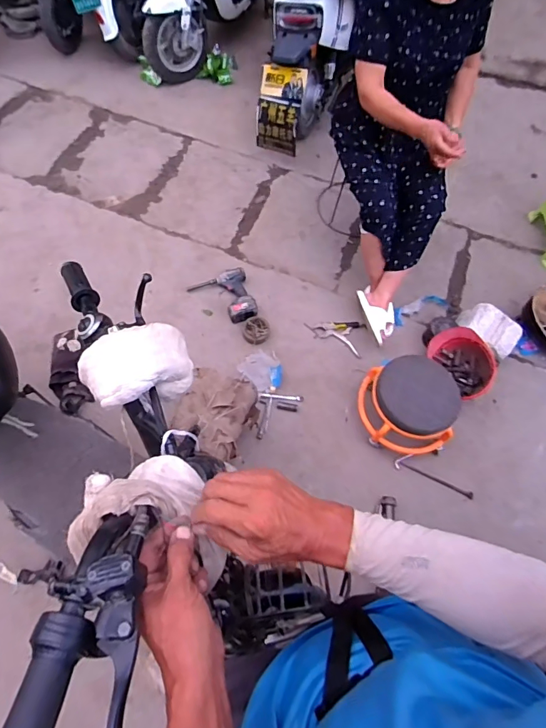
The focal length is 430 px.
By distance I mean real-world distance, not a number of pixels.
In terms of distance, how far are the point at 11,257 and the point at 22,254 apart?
44mm

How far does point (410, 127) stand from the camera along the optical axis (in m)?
1.20

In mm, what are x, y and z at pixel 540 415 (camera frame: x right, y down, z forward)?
(966, 180, 1626)

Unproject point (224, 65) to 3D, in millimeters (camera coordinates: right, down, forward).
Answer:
(-279, -1705, 2322)

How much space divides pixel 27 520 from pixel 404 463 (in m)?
1.16

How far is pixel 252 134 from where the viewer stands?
2210 millimetres

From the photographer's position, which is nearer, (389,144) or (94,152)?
(389,144)

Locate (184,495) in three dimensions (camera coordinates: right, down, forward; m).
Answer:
(-0.101, 0.148, 0.499)

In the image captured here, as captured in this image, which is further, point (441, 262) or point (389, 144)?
point (441, 262)

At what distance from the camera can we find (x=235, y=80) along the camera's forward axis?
2.32m

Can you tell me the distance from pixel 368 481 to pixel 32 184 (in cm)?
200.8

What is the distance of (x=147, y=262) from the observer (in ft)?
5.83

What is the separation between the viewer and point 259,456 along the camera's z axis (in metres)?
1.58

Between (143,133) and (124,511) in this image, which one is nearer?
(124,511)

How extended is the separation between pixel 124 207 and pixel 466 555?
202.4 cm

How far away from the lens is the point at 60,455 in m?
1.10

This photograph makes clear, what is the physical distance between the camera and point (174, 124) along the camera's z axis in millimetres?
2245

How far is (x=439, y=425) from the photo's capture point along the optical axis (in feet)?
4.76

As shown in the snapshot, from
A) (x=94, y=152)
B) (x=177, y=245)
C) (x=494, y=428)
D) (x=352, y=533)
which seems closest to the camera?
(x=352, y=533)

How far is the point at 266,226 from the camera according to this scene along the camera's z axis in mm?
1977

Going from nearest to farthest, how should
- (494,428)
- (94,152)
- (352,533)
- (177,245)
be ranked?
(352,533), (494,428), (177,245), (94,152)

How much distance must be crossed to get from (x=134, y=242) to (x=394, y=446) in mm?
1326

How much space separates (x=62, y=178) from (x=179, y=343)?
6.246 feet
